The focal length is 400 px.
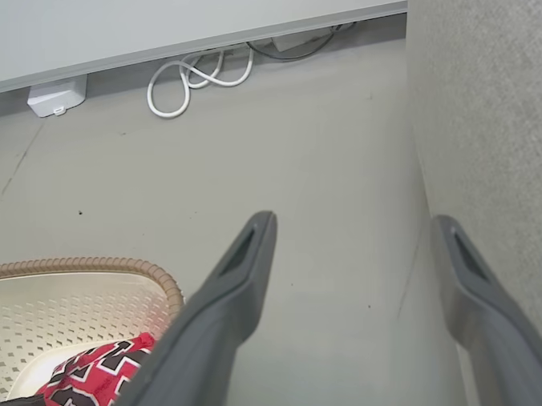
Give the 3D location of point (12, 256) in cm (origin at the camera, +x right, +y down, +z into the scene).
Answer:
(-35.7, 7.6, 62.2)

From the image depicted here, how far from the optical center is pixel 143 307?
39.9 cm

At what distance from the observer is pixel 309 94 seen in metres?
0.656

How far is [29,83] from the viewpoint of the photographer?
783 millimetres

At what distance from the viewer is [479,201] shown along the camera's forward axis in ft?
0.557

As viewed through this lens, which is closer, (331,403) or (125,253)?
(331,403)

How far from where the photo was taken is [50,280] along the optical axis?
0.382 metres

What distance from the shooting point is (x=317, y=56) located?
28.03 inches

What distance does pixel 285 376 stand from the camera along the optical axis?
405mm

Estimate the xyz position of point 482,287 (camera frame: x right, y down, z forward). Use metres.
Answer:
(0.042, 0.017, 0.072)

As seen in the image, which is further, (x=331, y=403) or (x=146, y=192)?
(x=146, y=192)

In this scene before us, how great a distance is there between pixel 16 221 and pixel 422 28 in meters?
0.644

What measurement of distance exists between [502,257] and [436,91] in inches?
5.44

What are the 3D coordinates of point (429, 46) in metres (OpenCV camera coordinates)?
(0.108, -0.109, 0.254)

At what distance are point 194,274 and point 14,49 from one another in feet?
1.703

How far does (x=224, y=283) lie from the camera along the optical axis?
86 millimetres

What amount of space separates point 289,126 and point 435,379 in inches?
16.51

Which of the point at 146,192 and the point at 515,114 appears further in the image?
the point at 146,192

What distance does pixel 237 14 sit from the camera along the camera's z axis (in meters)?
0.652

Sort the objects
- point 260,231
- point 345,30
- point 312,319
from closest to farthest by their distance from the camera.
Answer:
point 260,231, point 312,319, point 345,30

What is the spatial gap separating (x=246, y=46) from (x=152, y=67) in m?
0.193

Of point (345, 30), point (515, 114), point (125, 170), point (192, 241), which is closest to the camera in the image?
point (515, 114)

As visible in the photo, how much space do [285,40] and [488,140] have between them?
24.96 inches
